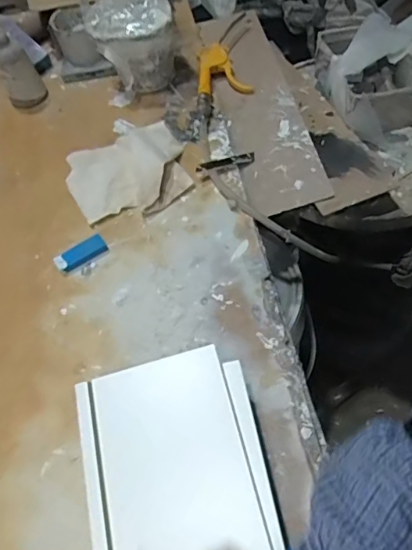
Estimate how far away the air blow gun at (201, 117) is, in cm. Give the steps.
Opposite edges: (205, 46), (205, 140)
True size ≈ 15.3 cm
Size in pixels = 140 - 46 = 94 px
Focal length ≈ 490 px
Depth = focal length · true size / size in pixels = 490 · 15.3 / 94 = 79.8 cm
